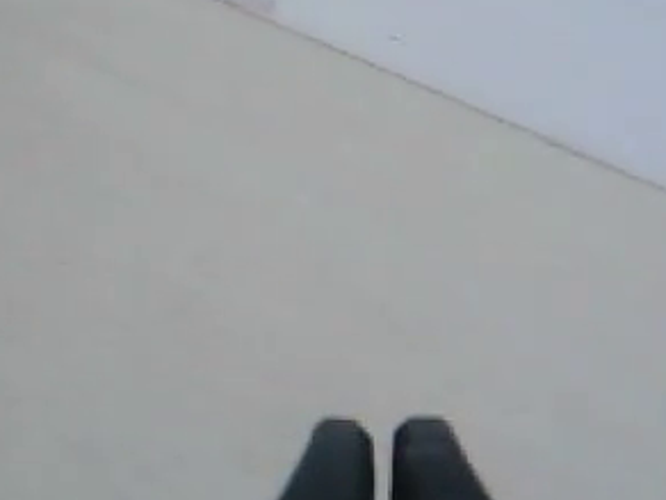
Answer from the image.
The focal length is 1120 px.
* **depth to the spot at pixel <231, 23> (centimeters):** 45.0
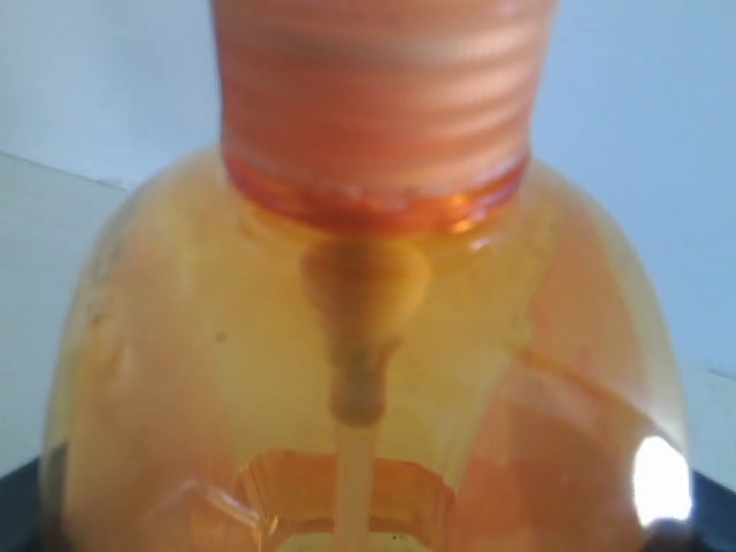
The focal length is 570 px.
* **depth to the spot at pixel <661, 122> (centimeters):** 39.1
